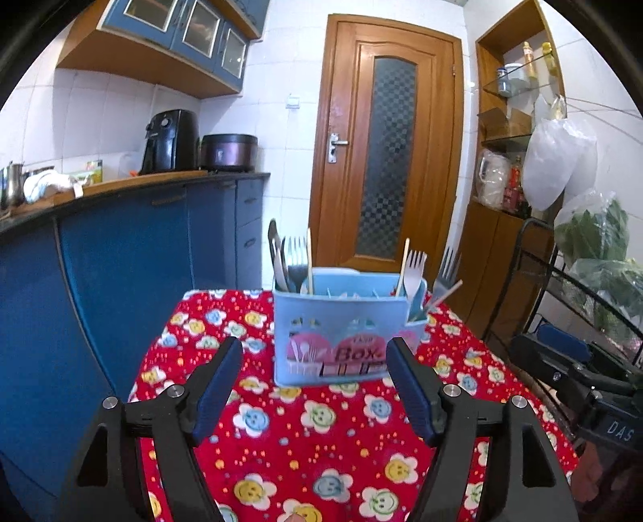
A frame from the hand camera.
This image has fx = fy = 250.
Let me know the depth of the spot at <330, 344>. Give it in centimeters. 27 centimeters
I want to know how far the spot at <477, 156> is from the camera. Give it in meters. 1.07 meters
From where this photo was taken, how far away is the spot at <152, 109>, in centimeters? 84 centimeters
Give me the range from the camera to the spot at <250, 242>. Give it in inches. 54 inches
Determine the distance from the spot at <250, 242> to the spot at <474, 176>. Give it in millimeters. 1335 millimeters
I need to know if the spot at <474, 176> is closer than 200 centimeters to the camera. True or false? true
